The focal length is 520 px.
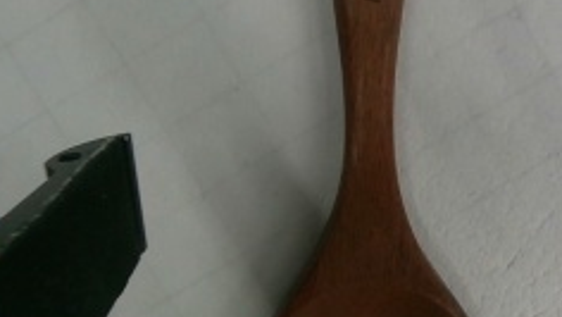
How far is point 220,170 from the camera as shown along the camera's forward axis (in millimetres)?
139

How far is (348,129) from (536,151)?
5.3 cm

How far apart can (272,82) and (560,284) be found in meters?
0.096

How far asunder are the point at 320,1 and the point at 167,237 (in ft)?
0.243

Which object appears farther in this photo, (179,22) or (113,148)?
(179,22)

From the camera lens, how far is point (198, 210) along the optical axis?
0.462ft

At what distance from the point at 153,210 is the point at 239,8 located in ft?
0.190

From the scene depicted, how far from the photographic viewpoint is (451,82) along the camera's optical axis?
5.16 inches

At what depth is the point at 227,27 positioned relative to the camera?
0.133 meters

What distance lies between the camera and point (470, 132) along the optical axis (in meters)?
0.132

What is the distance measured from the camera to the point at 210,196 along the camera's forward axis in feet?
0.459

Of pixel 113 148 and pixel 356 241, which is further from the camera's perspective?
pixel 356 241

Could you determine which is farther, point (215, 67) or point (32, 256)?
point (215, 67)

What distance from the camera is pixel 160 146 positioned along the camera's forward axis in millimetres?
139

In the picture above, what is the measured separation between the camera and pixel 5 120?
5.54 inches

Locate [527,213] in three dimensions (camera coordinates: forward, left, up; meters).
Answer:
(0.135, -0.066, -0.015)

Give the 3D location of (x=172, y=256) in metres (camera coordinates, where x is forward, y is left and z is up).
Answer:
(0.143, 0.029, -0.026)

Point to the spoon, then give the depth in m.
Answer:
(370,122), 0.119 m
